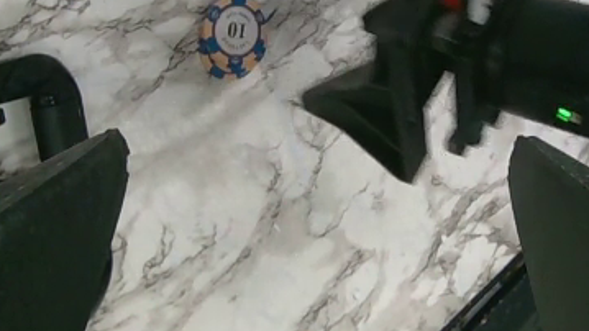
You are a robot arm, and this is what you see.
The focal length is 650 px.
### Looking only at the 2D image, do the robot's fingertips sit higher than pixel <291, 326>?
Yes.

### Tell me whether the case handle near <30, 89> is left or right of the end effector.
For the case handle near <30, 89>, it's left.

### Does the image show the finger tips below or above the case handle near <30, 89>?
In the image, the finger tips are below the case handle near <30, 89>.

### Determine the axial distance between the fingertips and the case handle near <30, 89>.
Approximately 97 millimeters.

